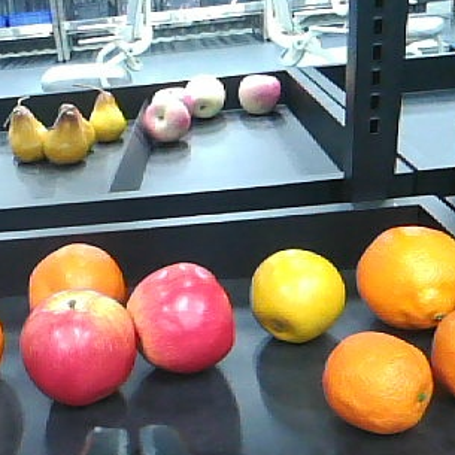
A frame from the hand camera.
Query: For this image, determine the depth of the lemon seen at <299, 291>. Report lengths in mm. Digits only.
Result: 631
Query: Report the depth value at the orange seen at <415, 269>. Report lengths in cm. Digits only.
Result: 62.8
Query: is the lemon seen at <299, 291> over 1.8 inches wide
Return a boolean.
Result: true
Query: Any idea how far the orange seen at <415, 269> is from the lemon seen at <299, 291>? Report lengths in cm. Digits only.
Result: 9.8
